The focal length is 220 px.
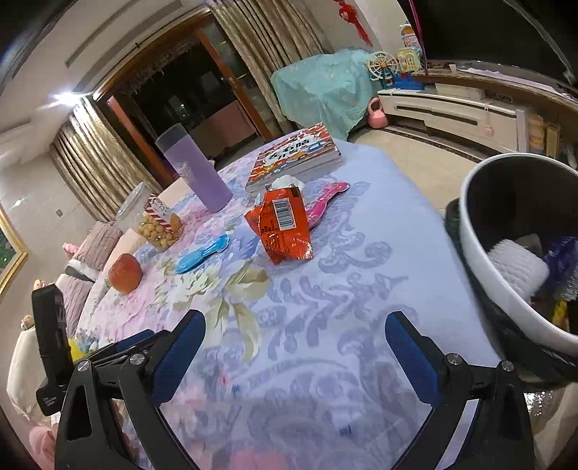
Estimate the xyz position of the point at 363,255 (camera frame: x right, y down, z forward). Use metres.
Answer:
(0.057, 0.005, 0.176)

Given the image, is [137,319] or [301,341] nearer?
[301,341]

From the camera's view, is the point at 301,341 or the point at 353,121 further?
the point at 353,121

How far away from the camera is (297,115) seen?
6.146 ft

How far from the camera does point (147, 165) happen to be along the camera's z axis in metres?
2.252

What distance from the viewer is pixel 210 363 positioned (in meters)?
0.178

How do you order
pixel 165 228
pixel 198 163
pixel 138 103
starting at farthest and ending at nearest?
1. pixel 138 103
2. pixel 165 228
3. pixel 198 163

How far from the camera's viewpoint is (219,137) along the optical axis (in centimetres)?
322.0

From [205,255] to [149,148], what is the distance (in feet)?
8.961

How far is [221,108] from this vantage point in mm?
2887

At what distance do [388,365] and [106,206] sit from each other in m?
3.222

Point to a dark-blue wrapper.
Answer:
(561,260)

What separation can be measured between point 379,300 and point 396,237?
0.187ft

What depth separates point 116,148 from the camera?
1.776 meters

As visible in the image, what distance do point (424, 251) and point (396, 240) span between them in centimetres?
2.7

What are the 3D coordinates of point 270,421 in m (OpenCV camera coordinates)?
(-0.016, 0.120, 0.119)

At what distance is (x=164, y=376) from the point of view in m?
0.064

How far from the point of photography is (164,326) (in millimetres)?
249
